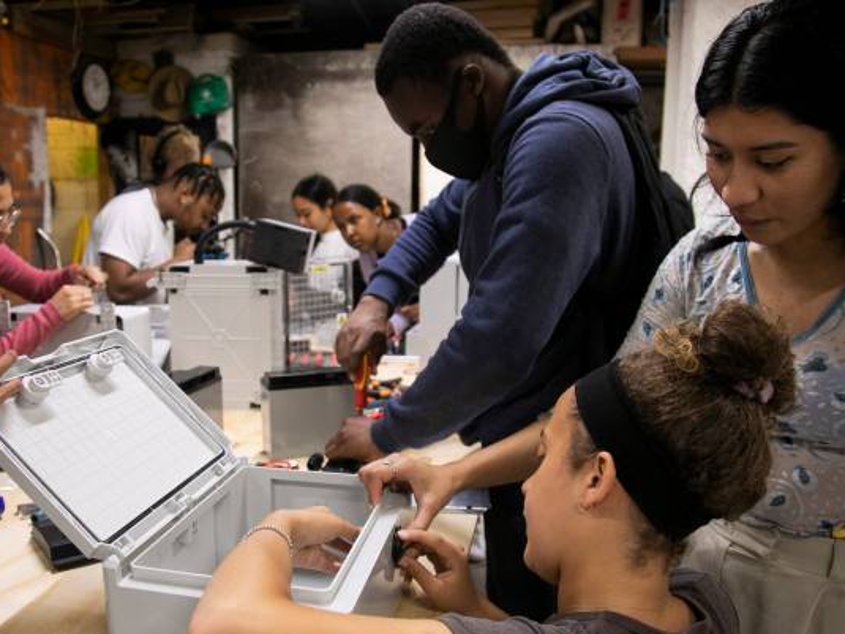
In this picture, how far from the camera is the black face mask (millimeters)? Digits only.
1402
I want to know how far the black headband at pixel x=637, y=454 is from the black face mask at pixel x=460, y=141. I need it in millimeters. Digits only.
614
What's the depth of the black headband in this frame (millimeters)? Digits only.
958
Could you tell me how far apart the hinged white lid at pixel x=108, y=445 and pixel x=792, y=182 really are (millimeters)? Digits only.
862
How much distance separates the camera from the hinged white lid (millimeters)? Digits only.
1176
